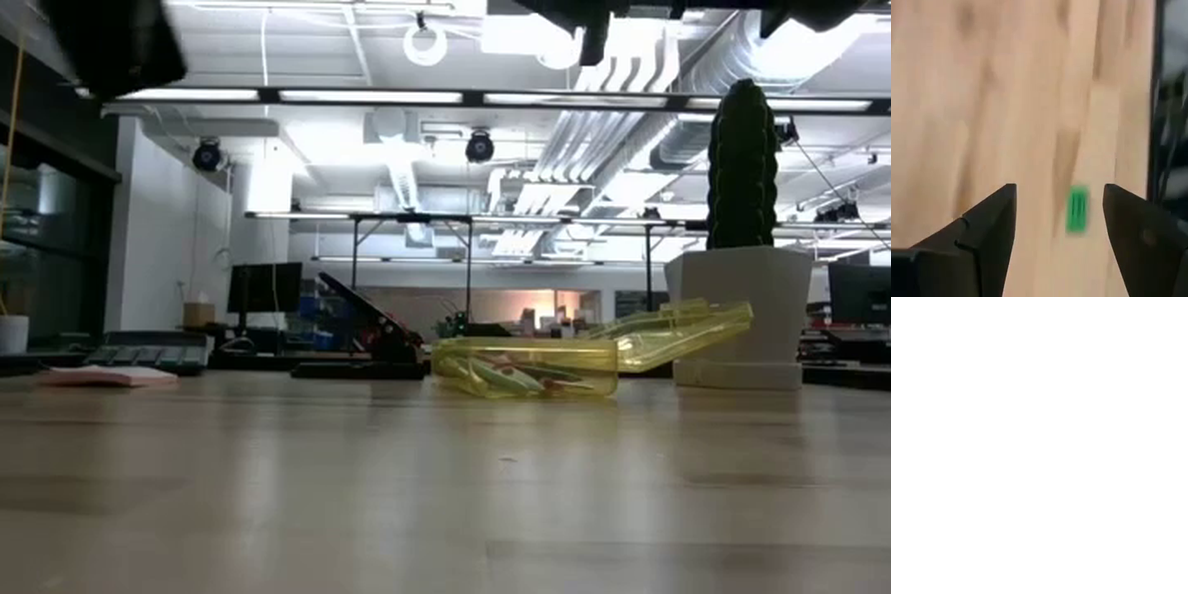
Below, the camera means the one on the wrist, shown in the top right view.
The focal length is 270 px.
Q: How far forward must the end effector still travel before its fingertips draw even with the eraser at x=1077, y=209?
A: 0.164 meters
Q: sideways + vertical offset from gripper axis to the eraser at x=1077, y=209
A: right 0.031 meters; down 0.109 meters
